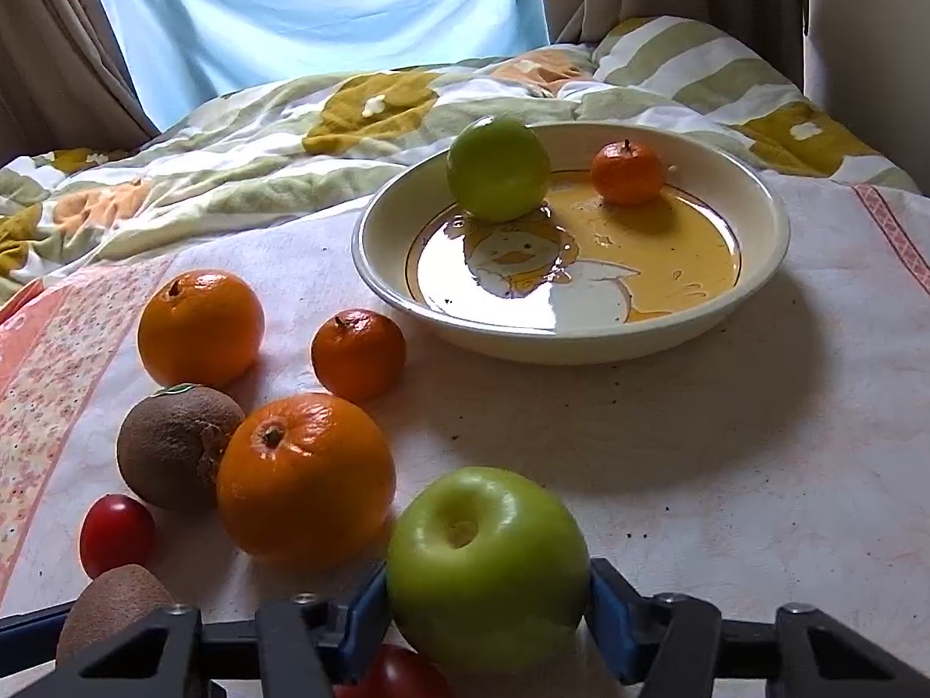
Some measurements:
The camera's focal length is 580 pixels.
What would you say the width of the green apple is?
A) 2.5 cm
B) 4.4 cm
C) 7.7 cm
D) 13.6 cm
Answer: B
